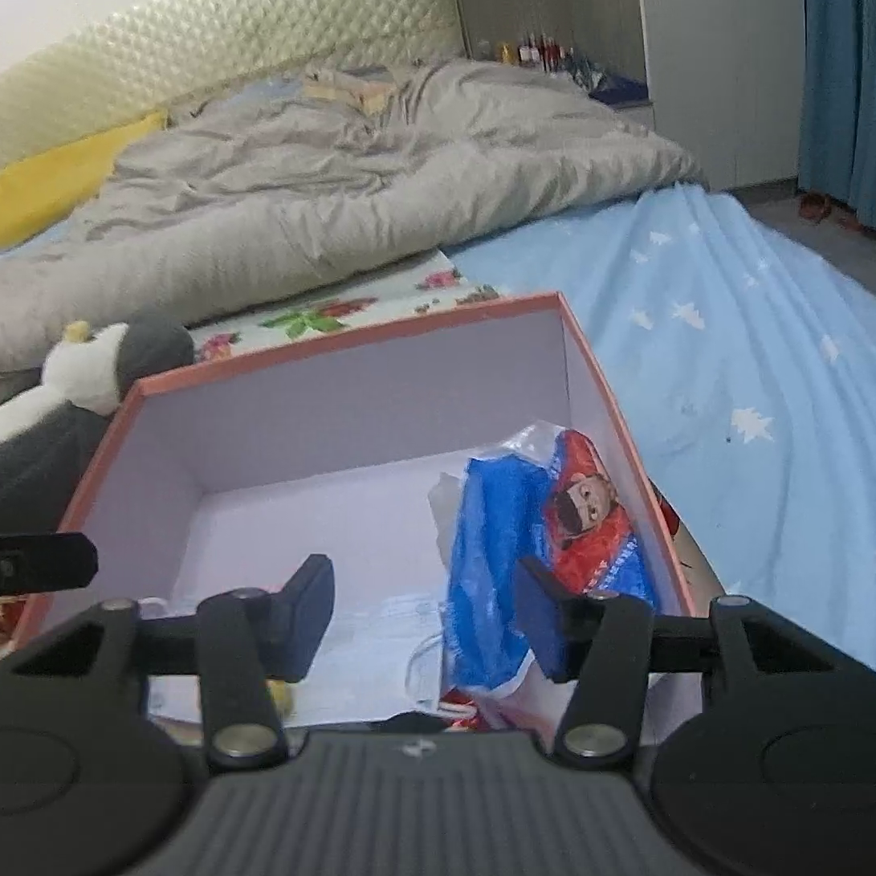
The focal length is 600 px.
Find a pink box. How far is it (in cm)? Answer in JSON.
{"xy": [227, 470], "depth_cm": 44.8}
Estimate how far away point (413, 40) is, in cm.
157.1
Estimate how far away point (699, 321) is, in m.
0.496
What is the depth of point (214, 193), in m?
0.827
